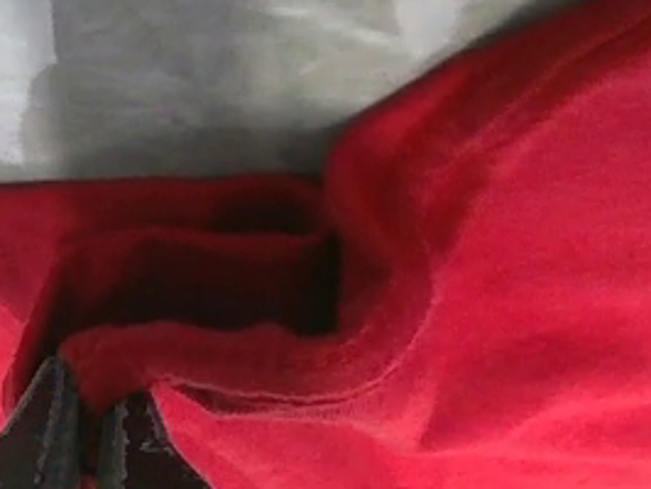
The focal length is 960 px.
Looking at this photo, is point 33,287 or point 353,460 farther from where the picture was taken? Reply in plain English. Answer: Ranking point 33,287 and point 353,460 by depth, the farther comes out as point 353,460.
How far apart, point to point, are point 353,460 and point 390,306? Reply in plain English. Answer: Going straight from point 353,460 to point 390,306 covers 3.9 inches.
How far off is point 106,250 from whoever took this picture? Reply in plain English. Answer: From where the picture was taken, point 106,250 is about 5.7 inches away.
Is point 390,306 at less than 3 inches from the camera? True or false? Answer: False
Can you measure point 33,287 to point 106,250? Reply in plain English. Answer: A string stretched from point 33,287 to point 106,250 would measure 0.8 inches.
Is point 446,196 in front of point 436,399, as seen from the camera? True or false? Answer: True
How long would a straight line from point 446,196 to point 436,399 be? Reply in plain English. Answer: The direct distance between point 446,196 and point 436,399 works out to 3.0 inches.
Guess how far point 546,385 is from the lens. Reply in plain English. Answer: The distance from the camera to point 546,385 comes out to 8.0 inches.
